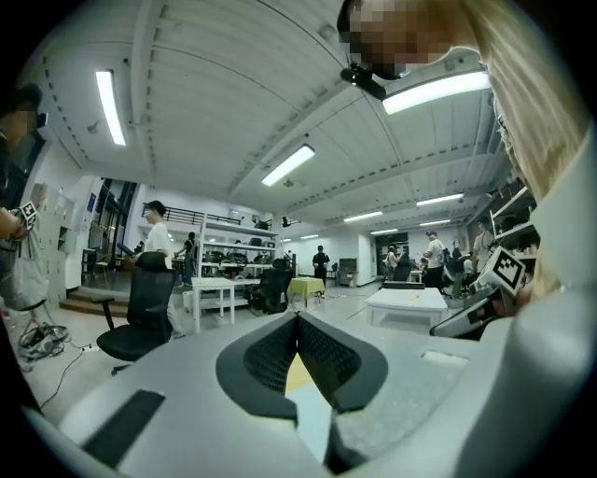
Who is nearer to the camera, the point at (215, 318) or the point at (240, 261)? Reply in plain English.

The point at (215, 318) is nearer.

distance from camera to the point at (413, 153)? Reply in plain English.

The camera is 1.8 metres from the point at (413, 153).

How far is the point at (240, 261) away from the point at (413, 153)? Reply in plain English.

Just about 3.9 metres.

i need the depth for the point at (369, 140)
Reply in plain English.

Close to 1.7 metres.

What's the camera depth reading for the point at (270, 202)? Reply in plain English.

Estimated at 3.9 metres.

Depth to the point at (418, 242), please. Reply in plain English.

Around 4.7 metres.

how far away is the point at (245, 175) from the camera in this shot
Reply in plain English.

2.5 metres or so.

